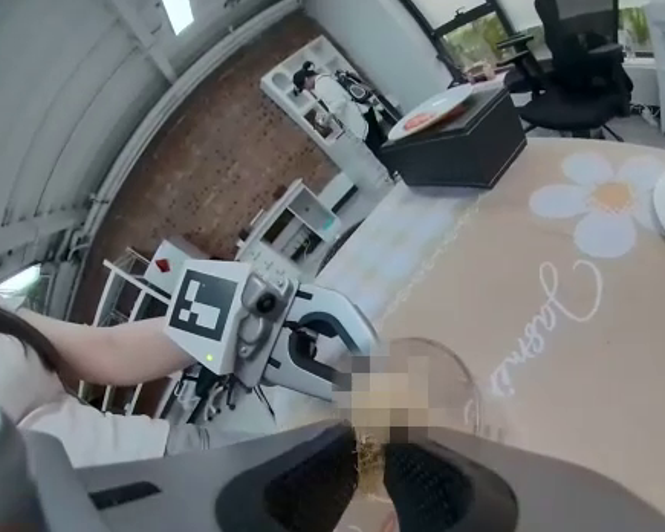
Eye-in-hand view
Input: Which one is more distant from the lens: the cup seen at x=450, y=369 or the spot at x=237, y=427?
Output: spot at x=237, y=427
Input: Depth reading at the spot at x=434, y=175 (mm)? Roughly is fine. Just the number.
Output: 354
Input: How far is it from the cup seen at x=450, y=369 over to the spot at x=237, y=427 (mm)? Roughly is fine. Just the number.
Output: 2545
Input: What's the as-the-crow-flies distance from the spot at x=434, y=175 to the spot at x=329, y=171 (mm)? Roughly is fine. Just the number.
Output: 3075
